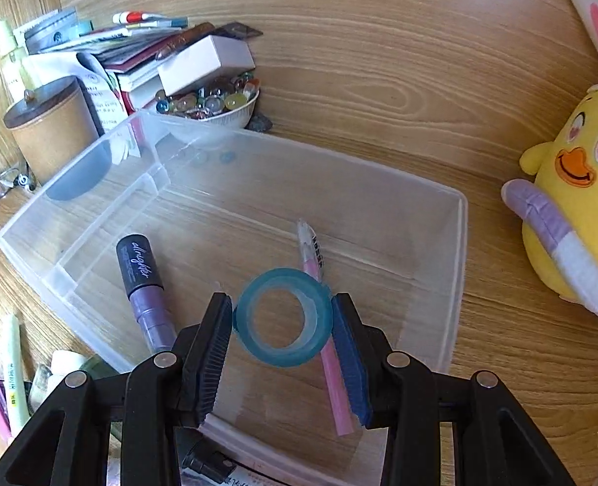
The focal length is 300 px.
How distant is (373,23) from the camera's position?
216 mm

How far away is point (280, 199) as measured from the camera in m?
0.221

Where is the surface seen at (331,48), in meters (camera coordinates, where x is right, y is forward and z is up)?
(0.034, 0.248, 0.186)

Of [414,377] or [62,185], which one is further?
[62,185]

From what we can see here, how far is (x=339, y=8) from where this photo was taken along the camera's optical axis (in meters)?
0.215

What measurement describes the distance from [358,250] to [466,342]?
10.3 centimetres

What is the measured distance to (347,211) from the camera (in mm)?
202

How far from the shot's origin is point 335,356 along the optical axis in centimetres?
16.3

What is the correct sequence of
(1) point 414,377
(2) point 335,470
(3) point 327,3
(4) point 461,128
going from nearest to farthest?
(1) point 414,377 < (2) point 335,470 < (3) point 327,3 < (4) point 461,128

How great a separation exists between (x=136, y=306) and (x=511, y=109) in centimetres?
35.1

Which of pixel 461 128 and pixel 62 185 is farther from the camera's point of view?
pixel 461 128

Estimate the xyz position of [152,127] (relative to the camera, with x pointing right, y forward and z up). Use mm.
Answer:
(-120, 218, 95)

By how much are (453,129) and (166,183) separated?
0.941ft

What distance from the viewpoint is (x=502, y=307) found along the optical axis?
0.191 metres

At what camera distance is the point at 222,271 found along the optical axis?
0.684 ft

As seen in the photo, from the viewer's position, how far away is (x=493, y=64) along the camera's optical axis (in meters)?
0.198

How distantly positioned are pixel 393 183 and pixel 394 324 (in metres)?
0.089
